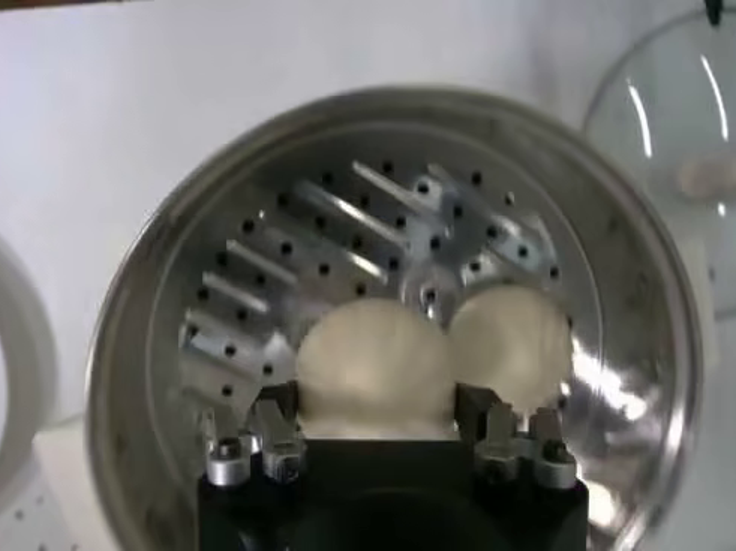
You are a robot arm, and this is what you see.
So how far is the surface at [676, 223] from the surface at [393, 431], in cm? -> about 41.1 centimetres
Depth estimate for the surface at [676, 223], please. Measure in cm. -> about 48.0 centimetres
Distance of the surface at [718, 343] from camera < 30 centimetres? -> no
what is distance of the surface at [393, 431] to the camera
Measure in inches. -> about 8.2 inches
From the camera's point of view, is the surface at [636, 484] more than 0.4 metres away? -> no
